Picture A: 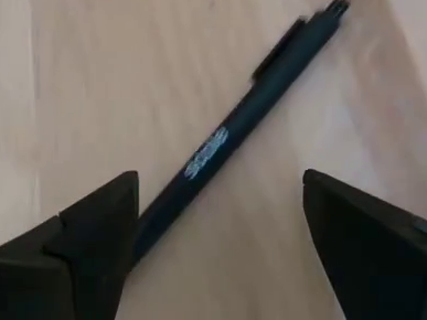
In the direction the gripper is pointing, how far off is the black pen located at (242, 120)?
Along the tool axis, the black pen located at (242, 120) sits beyond the tool tip by 1.3 centimetres.
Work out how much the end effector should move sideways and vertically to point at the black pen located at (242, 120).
Relative to where the gripper currently aims, the black pen located at (242, 120) lies 0.7 centimetres to the right and 1.6 centimetres up.
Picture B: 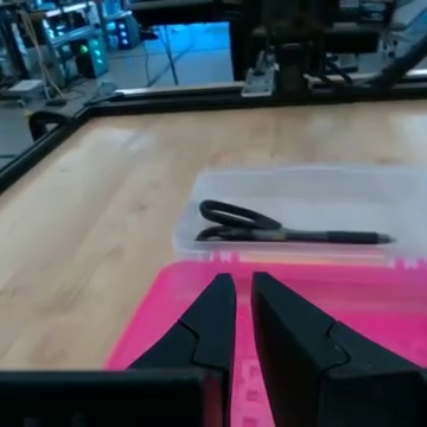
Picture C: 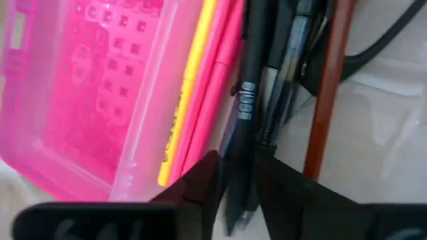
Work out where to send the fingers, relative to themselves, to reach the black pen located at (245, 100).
Using the gripper's own axes, the move from the fingertips to the black pen located at (245, 100) is 0.3 centimetres to the right, 3.0 centimetres up and 0.0 centimetres forward.
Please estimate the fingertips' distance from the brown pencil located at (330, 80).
The separation between the fingertips and the brown pencil located at (330, 80) measures 5.5 centimetres.
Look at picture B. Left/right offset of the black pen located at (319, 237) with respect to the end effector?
In the left-right direction, the black pen located at (319, 237) is displaced from the claw by 8.4 centimetres to the right.
